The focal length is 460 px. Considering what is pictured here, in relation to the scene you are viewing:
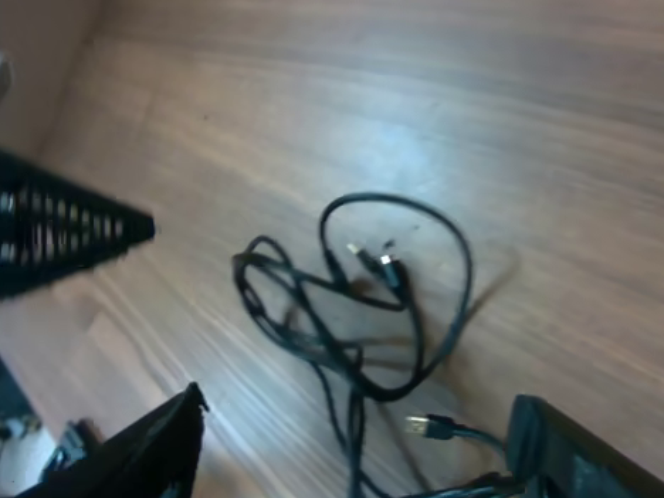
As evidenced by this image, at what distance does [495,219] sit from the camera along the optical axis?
13.16 inches

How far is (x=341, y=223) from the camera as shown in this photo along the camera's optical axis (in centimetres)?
41.4

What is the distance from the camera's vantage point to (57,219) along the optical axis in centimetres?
21.4

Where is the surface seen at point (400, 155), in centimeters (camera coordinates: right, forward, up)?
(6.0, 39.1, 8.0)

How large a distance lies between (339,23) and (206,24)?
21.6 cm

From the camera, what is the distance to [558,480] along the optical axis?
7.5cm

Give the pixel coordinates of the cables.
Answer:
(359, 301)

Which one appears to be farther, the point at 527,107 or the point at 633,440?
the point at 527,107

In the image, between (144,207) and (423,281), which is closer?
(423,281)

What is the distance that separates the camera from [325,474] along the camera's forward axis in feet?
1.23

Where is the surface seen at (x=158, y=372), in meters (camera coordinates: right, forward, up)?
(-0.190, 0.517, -0.136)

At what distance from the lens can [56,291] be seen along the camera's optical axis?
2.214 feet

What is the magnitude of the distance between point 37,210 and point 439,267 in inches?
10.16

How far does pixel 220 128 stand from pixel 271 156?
0.312 feet

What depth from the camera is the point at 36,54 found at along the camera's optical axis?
0.73 metres

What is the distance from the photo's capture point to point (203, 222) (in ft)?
1.70

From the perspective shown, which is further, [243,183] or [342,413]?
[243,183]

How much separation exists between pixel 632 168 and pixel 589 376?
0.14 metres
